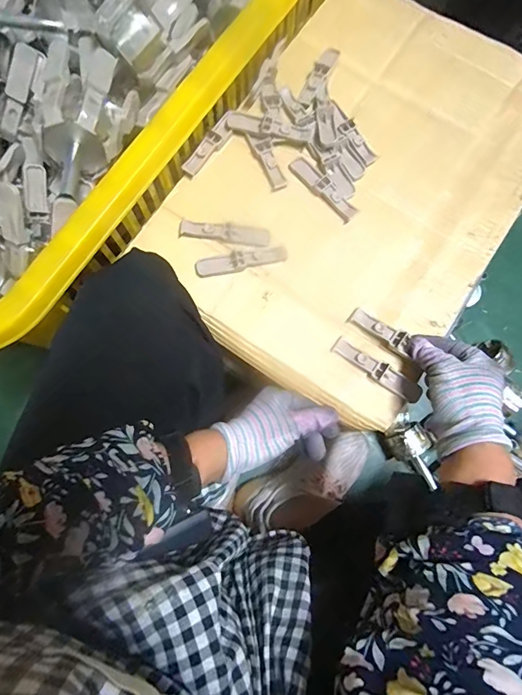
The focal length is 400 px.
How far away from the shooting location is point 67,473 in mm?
307

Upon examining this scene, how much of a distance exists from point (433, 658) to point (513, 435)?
0.493 metres

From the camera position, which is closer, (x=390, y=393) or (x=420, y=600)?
(x=420, y=600)

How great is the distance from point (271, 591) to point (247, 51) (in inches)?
19.97

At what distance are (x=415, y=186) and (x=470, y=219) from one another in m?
0.073

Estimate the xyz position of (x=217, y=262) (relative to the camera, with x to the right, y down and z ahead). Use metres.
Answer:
(-0.048, -0.094, 0.443)

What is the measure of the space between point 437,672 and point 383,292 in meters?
0.328

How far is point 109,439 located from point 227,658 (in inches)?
7.37

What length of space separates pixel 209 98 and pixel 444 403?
35.3 cm

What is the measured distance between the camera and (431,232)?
0.463 metres

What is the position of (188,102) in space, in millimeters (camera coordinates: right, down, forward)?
(-66, -223, 367)

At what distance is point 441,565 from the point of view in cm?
28.0

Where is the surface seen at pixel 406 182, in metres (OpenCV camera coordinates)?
(0.171, -0.194, 0.475)

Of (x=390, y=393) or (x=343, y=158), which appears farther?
(x=343, y=158)

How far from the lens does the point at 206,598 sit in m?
0.310

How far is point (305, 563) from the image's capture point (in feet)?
1.298

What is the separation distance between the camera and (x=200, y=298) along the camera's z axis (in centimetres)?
43.5

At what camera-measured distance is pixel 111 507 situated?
12.08 inches

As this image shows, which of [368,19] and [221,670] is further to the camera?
[368,19]

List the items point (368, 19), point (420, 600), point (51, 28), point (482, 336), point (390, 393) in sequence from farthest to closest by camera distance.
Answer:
point (482, 336) → point (368, 19) → point (51, 28) → point (390, 393) → point (420, 600)

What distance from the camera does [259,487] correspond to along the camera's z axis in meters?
0.634

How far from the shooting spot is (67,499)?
0.294m

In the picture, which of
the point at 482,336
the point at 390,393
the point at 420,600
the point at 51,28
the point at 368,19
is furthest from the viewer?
the point at 482,336
